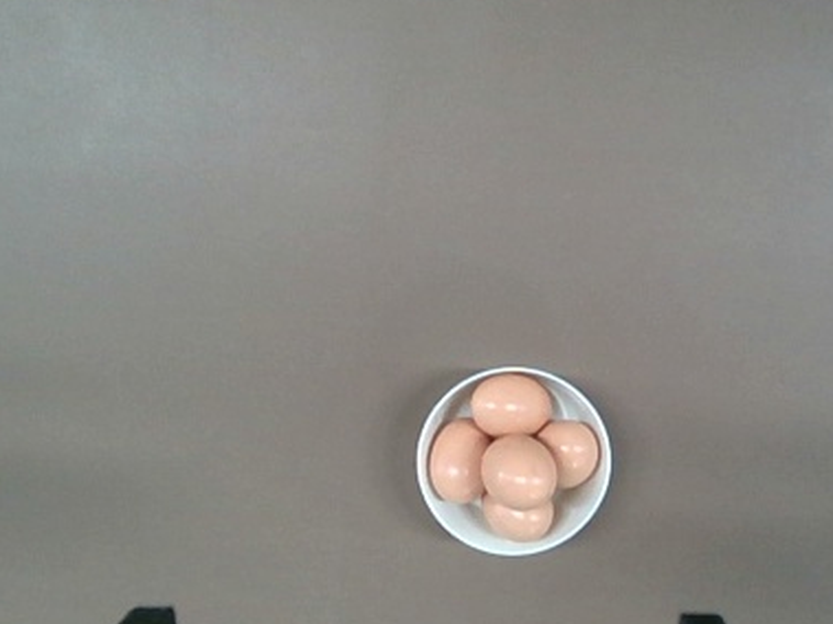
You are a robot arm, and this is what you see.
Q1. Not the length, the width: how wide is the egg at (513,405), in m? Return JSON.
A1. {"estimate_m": 0.049}

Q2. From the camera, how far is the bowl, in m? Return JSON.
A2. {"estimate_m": 0.538}

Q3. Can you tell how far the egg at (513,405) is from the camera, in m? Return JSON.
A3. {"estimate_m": 0.521}

